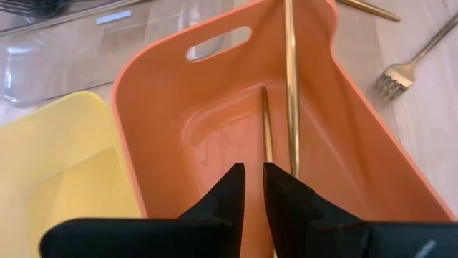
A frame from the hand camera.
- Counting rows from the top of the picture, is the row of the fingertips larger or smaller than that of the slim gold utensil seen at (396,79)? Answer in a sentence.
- The row number is larger for the fingertips.
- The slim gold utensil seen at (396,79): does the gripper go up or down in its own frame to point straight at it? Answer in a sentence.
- For pointing at the slim gold utensil seen at (396,79), the required vertical shift in gripper coordinates is up.
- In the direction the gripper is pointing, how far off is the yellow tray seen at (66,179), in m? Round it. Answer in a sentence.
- Ignoring sideways offset, the yellow tray seen at (66,179) is ahead of the fingertips along the tool axis by 0.07 m.
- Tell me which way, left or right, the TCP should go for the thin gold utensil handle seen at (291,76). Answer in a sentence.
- For alignment with the thin gold utensil handle seen at (291,76), the direction of travel is right.
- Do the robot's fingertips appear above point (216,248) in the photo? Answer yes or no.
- Yes.
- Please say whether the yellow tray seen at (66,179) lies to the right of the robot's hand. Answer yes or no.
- No.
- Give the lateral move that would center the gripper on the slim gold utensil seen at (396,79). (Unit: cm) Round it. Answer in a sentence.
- The left-right offset of the slim gold utensil seen at (396,79) with respect to the end effector is 13 cm to the right.
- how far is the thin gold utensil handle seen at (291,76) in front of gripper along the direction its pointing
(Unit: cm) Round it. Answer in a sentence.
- The thin gold utensil handle seen at (291,76) lies ahead of the gripper tips, along the gripper axis, by 4 cm.
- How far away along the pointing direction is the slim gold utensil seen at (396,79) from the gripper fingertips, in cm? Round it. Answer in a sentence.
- Along the tool axis, the slim gold utensil seen at (396,79) sits beyond the tool tip by 10 cm.
